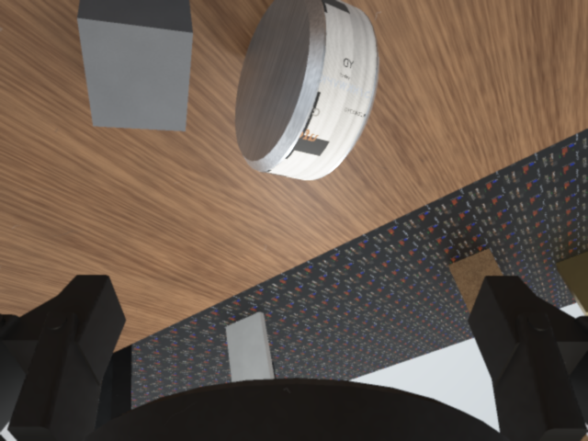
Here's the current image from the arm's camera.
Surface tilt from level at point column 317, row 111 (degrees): 24
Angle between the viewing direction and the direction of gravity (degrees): 57
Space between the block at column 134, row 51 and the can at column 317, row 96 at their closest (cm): 2.5
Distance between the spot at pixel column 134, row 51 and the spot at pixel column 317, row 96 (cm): 8.6
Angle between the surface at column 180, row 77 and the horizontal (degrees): 0
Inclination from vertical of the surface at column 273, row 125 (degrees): 0
